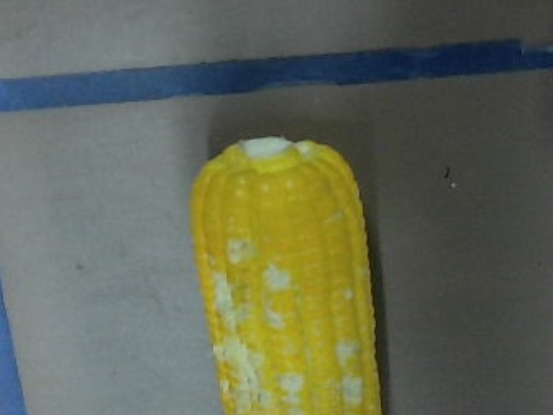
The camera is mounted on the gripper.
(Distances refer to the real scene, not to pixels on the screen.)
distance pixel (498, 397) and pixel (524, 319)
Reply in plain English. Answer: Going straight from pixel (498, 397) to pixel (524, 319) covers 0.031 metres.
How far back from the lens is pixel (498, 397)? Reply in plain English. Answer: As far as I can tell, pixel (498, 397) is 0.266 metres from the camera.
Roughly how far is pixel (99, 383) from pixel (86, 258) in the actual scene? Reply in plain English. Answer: Measured in 3D, the distance from pixel (99, 383) to pixel (86, 258) is 0.046 metres.
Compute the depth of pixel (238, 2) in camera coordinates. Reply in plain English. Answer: Pixel (238, 2) is at a depth of 0.225 metres.
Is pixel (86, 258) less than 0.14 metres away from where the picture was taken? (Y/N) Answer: N
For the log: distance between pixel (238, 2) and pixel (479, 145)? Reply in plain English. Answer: From pixel (238, 2) to pixel (479, 145) it is 0.087 metres.
